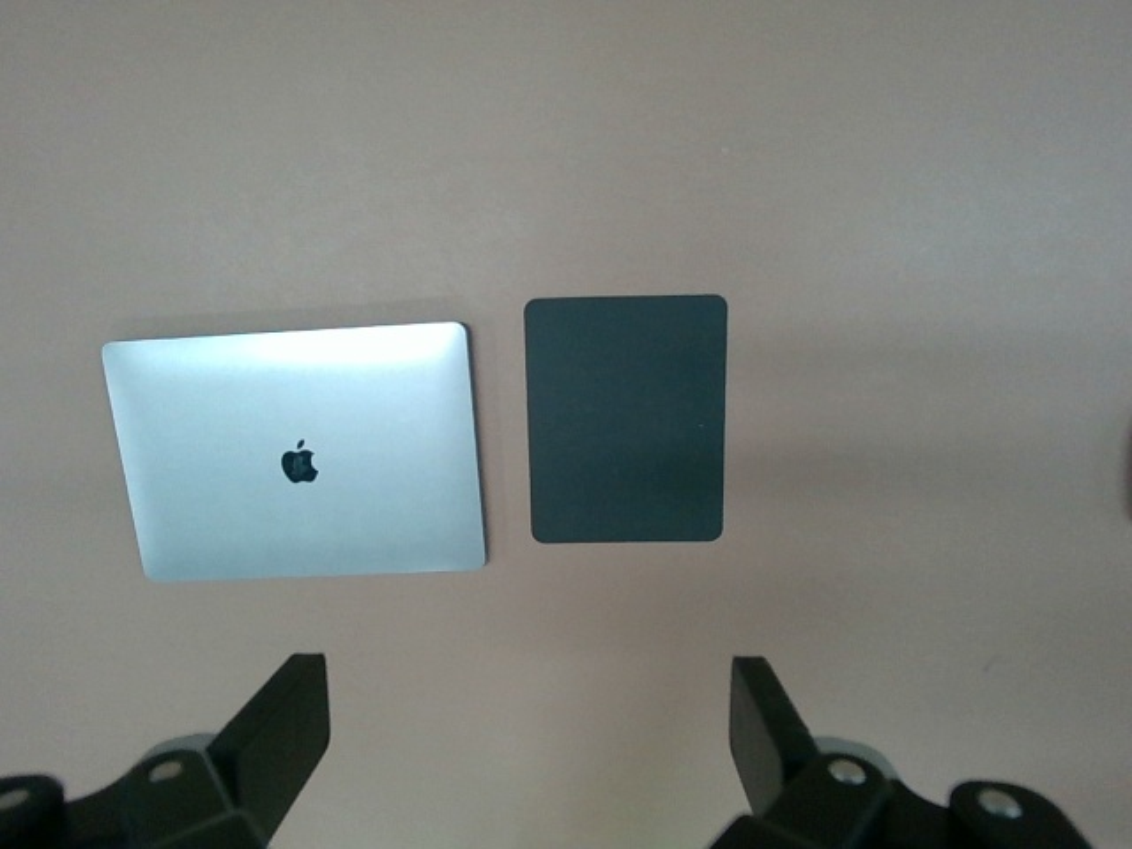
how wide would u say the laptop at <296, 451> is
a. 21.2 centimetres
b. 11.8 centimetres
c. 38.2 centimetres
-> a. 21.2 centimetres
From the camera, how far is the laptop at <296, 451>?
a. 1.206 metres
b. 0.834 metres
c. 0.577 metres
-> c. 0.577 metres
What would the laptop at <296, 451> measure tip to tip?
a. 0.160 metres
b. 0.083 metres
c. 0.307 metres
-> c. 0.307 metres
